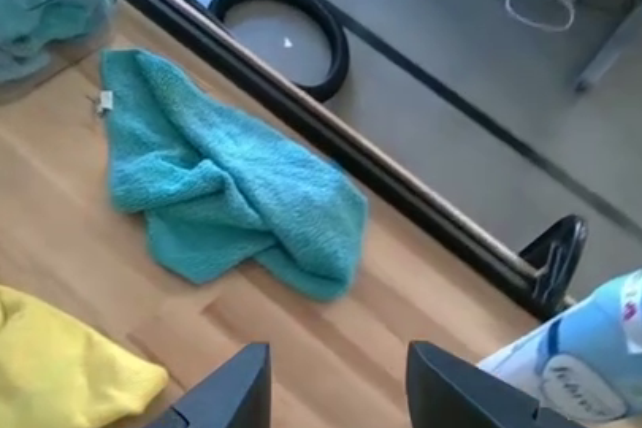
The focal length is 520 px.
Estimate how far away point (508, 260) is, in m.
0.431
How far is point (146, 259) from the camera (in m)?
0.373
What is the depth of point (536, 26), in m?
2.206
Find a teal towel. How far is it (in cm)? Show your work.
Position in the image: (233, 178)
Edges: (105, 125), (352, 280)
Size in the image = √((352 - 105)² + (280 - 125)²) = 292 px
True size ≈ 23.7 cm
Distance from the camera = focal length · true size / size in the image = 520 · 23.7 / 292 = 42.2 cm
